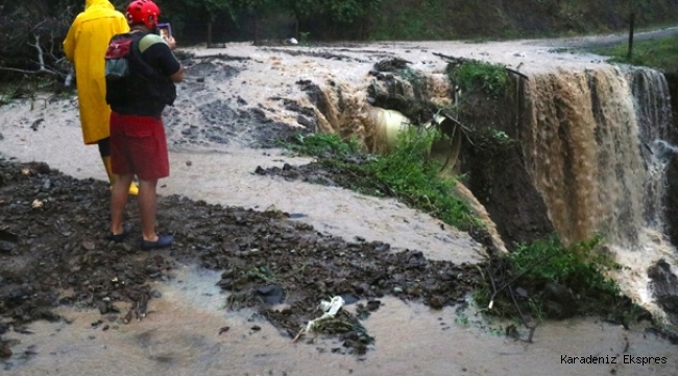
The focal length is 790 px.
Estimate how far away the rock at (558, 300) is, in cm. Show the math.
Endpoints: (555, 282), (555, 318)
Real size ~ 21.2 cm
Size in the image = 318 - 282 = 36 px
Distance from the camera = focal length * real size / size in the image = 790 * 21.2 / 36 = 465.2 cm
